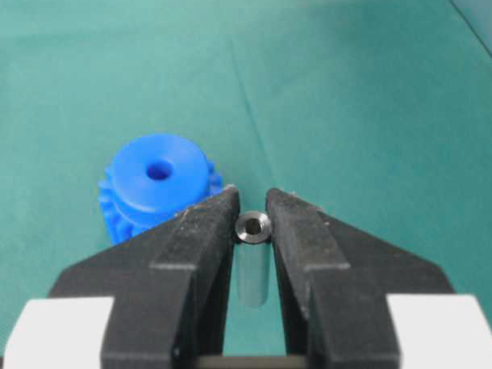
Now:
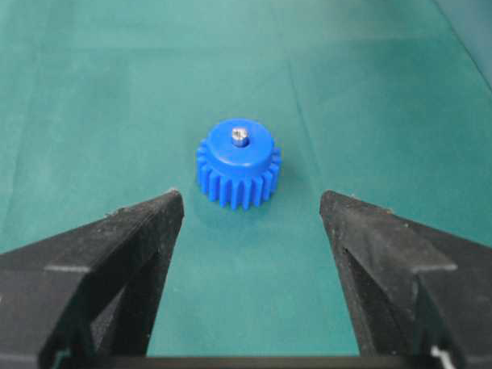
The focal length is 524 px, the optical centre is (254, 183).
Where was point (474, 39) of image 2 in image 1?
out of view
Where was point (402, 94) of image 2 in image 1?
[382, 72]
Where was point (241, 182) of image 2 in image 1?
hidden
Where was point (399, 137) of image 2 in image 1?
[383, 134]
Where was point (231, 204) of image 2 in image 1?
hidden
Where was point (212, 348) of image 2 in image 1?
out of view
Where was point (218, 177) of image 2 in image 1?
[129, 226]
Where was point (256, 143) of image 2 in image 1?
[180, 170]
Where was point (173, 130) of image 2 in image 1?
[72, 151]
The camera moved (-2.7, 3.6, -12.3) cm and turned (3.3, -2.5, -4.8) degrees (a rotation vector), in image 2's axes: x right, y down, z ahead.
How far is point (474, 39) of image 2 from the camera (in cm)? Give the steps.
Match in image 1: out of view, so can't triangulate
Estimated depth ≈ 56.0 cm
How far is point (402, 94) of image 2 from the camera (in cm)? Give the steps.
Match in image 1: (382, 72)
Lens distortion: small
Corrected for the turn = (382, 72) rotated by (-3.3, 2.5, 4.8) degrees = (413, 114)
Parallax in y = 114 − 94 = 20 px
Pixels from centre = 114 − 183 = -69 px
Depth = (focal length × move down − pixels from centre × move ahead) / parallax = (524 × 3.6 − (-69) × (-12.3)) / 20 = (1886.4 − 848.7) / 20 = 1037.7 / 20 = 51.9 cm
